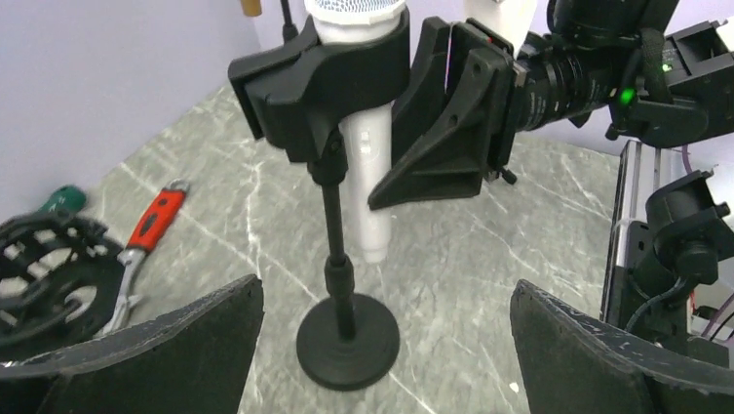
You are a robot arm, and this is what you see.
1. The microphone at (351, 21), relative to the gripper: left side or right side? Return JSON.
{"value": "left"}
